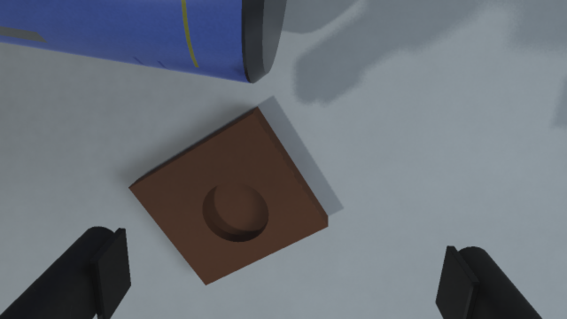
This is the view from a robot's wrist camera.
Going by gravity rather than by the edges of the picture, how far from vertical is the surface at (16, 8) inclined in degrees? approximately 56 deg
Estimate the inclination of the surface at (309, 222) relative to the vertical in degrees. approximately 90 deg
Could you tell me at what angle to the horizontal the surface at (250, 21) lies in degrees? approximately 49 deg
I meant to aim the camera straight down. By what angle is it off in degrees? approximately 21 deg
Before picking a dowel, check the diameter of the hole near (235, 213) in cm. approximately 3 centimeters
